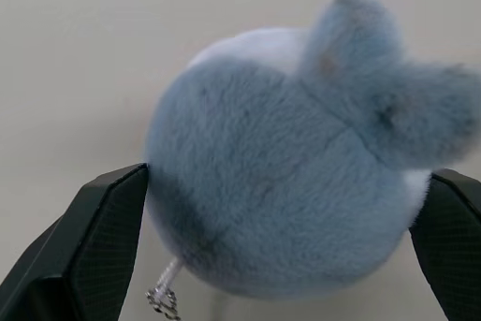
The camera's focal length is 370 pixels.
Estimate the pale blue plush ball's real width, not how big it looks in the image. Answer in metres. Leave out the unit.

0.063

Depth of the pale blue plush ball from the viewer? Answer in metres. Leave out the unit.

0.077

